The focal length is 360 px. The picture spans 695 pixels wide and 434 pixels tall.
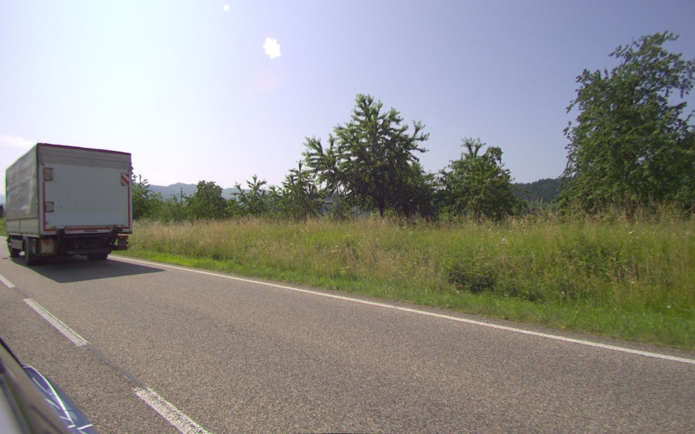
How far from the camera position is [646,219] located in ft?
24.9

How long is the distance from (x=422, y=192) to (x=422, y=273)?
12044 millimetres

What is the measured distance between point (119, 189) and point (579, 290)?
12.3 meters

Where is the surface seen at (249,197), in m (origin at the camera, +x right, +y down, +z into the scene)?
(-7.85, -1.49, 30.49)

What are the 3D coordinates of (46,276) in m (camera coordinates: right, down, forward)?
(-8.35, 1.65, 10.19)

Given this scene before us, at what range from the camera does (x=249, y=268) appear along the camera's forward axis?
10665 mm

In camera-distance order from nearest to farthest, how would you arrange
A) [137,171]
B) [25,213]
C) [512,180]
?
[137,171] → [25,213] → [512,180]

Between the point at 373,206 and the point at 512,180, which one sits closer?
the point at 512,180

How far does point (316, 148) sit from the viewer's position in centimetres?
1999

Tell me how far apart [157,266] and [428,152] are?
14707 mm

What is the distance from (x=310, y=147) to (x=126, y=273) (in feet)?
40.4

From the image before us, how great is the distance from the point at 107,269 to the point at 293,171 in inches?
663

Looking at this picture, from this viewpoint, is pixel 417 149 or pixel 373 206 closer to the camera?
pixel 417 149

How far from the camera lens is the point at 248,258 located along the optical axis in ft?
39.7

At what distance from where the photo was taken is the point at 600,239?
7.91m

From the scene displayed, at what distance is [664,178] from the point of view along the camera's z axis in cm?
1352

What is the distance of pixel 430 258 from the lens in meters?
9.69

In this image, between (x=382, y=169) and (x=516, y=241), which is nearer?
(x=516, y=241)

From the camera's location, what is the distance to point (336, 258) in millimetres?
10595

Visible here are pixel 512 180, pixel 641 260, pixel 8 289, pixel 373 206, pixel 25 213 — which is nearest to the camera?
pixel 641 260

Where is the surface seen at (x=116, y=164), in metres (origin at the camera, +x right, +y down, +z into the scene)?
(-6.86, -1.52, 11.00)

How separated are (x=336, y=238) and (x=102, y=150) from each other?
7.65 meters

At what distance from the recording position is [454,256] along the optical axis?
8975 millimetres
